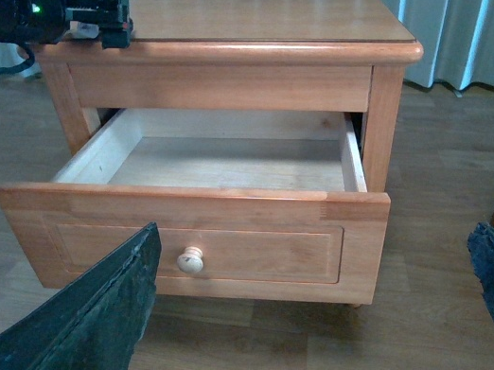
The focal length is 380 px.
From the current fingertip position, the drawer knob is reached by moving 3.6 inches to the left, 8.0 inches down and 7.0 inches forward.
